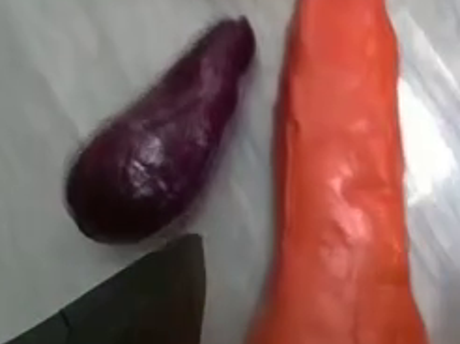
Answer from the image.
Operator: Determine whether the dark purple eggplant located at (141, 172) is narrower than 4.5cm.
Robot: yes
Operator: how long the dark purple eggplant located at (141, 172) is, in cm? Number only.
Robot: 4.7
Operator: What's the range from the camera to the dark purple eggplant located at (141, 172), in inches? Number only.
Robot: 4.6
